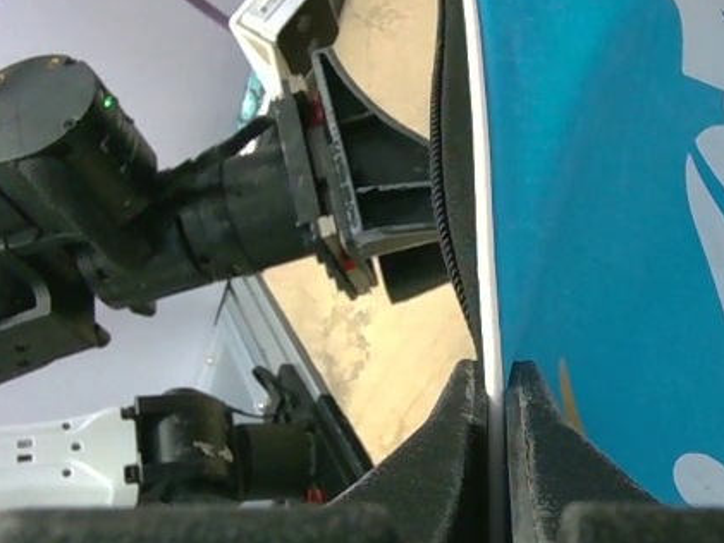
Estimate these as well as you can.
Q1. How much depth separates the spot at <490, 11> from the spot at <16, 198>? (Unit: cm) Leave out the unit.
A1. 14.4

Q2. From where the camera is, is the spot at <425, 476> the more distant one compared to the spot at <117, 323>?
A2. Nope.

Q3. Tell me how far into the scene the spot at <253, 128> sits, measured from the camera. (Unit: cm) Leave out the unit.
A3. 36.0

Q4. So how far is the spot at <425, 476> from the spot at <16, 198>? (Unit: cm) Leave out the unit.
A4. 27.8

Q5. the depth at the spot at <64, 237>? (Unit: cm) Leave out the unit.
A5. 33.8

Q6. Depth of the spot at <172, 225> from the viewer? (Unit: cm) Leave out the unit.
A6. 35.2

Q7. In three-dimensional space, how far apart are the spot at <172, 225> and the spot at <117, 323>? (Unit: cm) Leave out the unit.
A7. 54.1

